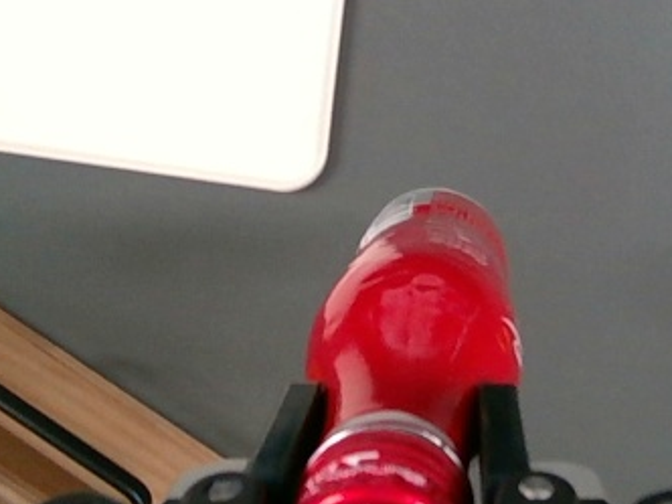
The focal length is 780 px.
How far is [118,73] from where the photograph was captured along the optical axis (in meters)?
0.600

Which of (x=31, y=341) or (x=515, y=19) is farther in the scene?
(x=31, y=341)

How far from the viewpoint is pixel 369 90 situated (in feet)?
1.883

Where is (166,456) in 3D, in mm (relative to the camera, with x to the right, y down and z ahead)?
(-125, 153, 634)

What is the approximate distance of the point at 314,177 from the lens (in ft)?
1.953

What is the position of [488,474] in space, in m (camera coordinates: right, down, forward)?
(0.023, 0.033, 0.118)

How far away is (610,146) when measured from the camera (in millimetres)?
556

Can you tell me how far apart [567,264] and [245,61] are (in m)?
0.287

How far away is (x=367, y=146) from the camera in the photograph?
585 millimetres

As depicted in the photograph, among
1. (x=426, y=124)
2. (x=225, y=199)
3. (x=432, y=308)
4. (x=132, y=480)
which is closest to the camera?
(x=432, y=308)

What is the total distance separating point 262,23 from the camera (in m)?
0.573

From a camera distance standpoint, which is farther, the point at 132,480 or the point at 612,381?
the point at 612,381

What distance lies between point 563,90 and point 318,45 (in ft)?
0.604

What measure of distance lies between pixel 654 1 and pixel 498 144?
15.4cm

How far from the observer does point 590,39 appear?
0.539 m

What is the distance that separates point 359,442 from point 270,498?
0.016 m

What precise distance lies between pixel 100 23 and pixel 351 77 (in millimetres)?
192

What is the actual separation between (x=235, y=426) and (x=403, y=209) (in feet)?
1.471

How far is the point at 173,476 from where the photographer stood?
2.034 feet

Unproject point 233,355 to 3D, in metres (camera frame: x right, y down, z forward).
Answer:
(-0.078, 0.079, 0.644)

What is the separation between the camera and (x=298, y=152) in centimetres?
59.4

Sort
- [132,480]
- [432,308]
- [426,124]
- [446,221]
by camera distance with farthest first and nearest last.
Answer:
[426,124], [132,480], [446,221], [432,308]

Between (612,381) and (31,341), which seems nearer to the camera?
(612,381)
